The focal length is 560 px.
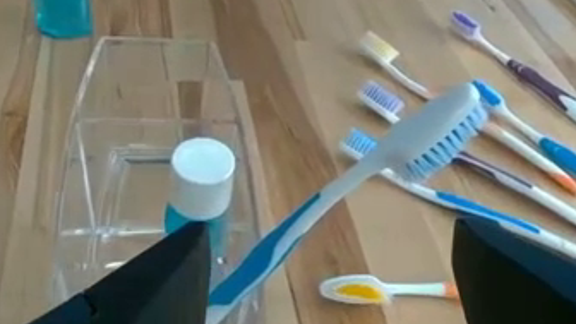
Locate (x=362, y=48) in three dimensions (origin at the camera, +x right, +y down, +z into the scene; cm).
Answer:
(5.6, -8.5, 41.2)

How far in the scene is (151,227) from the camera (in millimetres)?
284

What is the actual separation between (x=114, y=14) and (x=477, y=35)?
29.0cm

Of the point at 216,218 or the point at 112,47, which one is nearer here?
the point at 216,218

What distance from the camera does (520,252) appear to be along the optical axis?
8.7 cm

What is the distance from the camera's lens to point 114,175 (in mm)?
304

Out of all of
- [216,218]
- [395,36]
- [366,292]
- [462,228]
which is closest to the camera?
[462,228]

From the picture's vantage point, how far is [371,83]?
0.38 metres

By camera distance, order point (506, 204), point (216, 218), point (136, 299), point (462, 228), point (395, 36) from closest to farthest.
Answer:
1. point (136, 299)
2. point (462, 228)
3. point (216, 218)
4. point (506, 204)
5. point (395, 36)

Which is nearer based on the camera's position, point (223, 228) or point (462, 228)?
point (462, 228)

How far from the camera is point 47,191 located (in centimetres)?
29.0

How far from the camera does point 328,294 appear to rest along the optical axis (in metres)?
0.27

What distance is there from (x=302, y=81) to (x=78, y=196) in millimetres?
170

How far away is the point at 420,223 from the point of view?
1.034 ft

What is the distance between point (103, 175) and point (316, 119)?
0.14m

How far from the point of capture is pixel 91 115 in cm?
33.1

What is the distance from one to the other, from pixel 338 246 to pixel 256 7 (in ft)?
0.75

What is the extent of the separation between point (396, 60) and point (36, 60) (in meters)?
0.25

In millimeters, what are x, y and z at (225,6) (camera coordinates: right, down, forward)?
(-49, -123, 433)

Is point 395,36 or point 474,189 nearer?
point 474,189

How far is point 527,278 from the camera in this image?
8.0cm

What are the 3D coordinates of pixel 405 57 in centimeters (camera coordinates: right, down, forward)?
(9.1, -8.1, 42.6)

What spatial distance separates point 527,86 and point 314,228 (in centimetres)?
23.1
